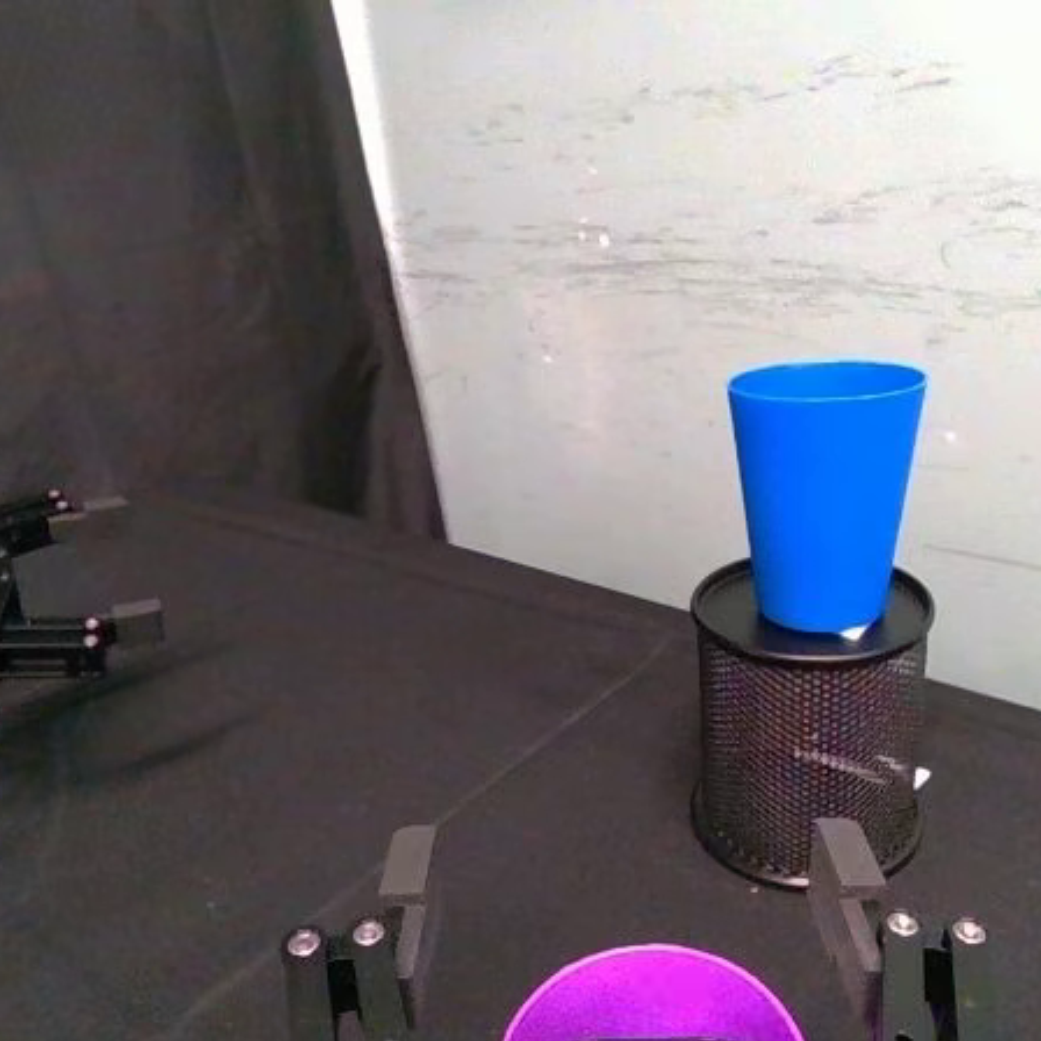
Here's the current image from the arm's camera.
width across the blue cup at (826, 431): 4.9 cm
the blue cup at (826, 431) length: 9.6 cm
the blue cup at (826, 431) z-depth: 27.4 cm
